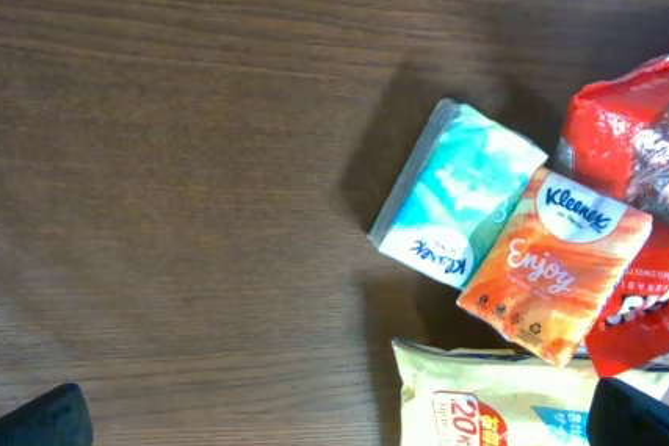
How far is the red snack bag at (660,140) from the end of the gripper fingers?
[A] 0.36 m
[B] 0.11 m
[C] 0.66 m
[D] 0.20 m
[D] 0.20 m
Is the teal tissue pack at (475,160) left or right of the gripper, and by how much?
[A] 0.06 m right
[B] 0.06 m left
[A] 0.06 m right
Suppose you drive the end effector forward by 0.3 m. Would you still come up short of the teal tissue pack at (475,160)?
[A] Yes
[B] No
[B] No
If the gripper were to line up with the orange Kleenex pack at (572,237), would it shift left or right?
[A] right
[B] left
[A] right
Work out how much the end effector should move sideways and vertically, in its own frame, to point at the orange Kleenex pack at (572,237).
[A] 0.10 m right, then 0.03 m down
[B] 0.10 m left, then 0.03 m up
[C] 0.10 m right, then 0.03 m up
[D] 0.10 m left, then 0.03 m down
[A] 0.10 m right, then 0.03 m down
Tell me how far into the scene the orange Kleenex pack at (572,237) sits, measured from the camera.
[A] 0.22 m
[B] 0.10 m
[A] 0.22 m
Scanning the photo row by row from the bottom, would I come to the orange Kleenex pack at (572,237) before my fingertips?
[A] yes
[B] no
[B] no
